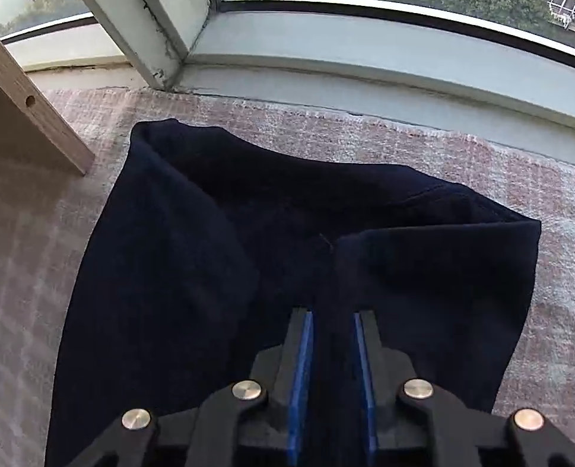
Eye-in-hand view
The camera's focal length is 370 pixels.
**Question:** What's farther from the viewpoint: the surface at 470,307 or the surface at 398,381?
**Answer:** the surface at 470,307

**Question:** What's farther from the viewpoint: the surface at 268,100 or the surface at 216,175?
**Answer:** the surface at 268,100

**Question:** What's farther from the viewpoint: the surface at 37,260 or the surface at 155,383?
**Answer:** the surface at 37,260

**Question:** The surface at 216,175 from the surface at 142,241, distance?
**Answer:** Approximately 61 mm.

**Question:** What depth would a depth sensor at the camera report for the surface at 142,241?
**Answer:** About 215 mm.

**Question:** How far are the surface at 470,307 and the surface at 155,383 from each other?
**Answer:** I get 182 mm.

